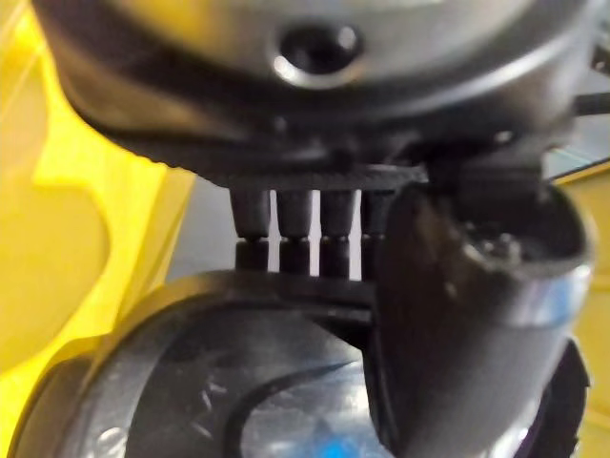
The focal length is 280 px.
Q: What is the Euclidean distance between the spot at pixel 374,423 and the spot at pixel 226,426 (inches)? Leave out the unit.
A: 1.8
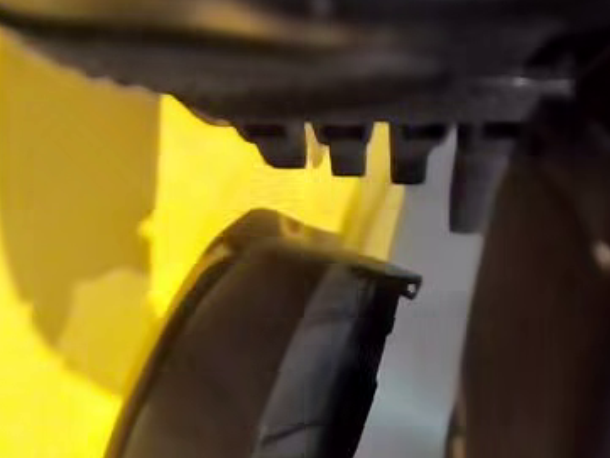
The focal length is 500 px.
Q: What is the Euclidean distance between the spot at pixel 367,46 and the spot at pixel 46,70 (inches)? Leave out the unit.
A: 2.7
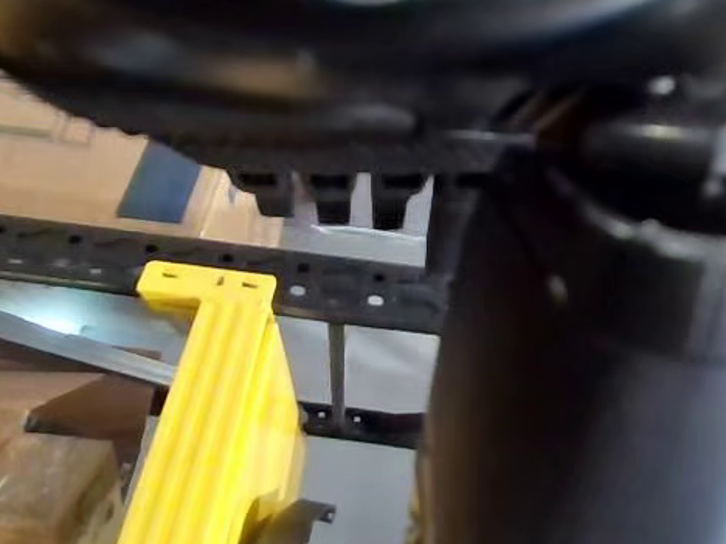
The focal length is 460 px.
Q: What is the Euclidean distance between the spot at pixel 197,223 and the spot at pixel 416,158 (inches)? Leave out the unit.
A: 18.2
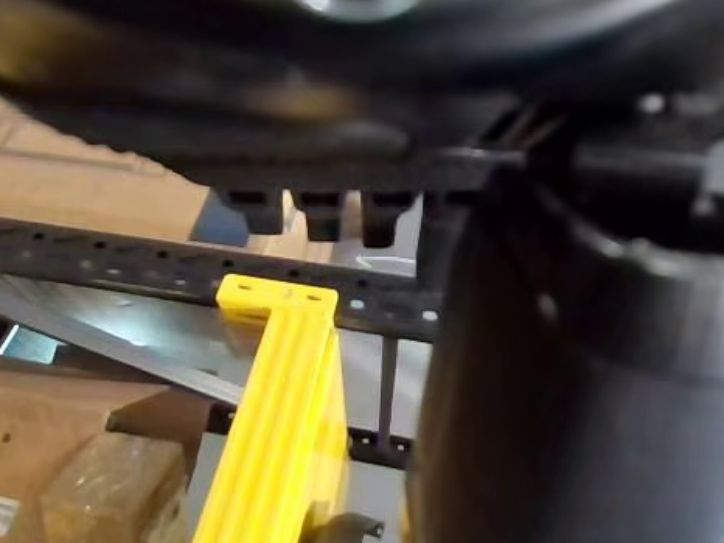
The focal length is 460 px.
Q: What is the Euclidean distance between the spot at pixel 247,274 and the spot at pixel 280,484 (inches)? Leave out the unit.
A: 6.4
